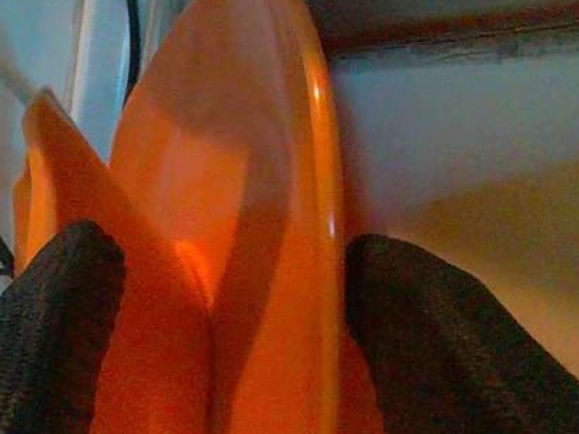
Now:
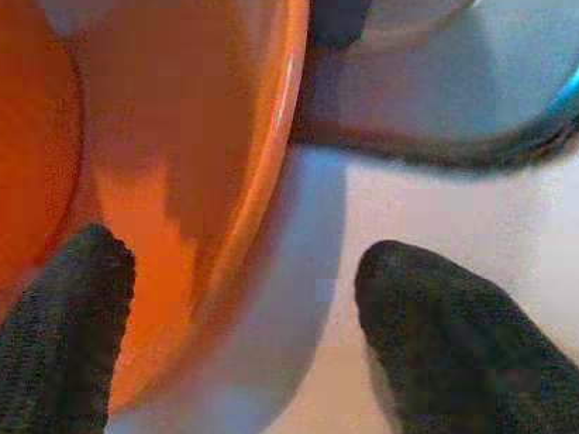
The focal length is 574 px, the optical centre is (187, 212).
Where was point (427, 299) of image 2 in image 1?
on the gripper
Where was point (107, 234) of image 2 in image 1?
on the gripper
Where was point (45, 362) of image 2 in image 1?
on the gripper
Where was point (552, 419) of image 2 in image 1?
on the gripper
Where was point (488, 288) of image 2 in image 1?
on the gripper
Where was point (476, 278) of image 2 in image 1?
on the gripper
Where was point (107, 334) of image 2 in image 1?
on the gripper
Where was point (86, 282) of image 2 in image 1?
on the gripper
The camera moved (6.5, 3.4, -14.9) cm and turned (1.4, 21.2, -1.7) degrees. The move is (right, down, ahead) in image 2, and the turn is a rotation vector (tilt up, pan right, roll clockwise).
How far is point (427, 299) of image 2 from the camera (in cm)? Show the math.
Same point in image 1: it moves with the camera, so can't triangulate
Estimated depth ≈ 8.0 cm
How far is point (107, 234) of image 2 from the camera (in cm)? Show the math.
Same point in image 1: it moves with the camera, so can't triangulate
Estimated depth ≈ 9.7 cm
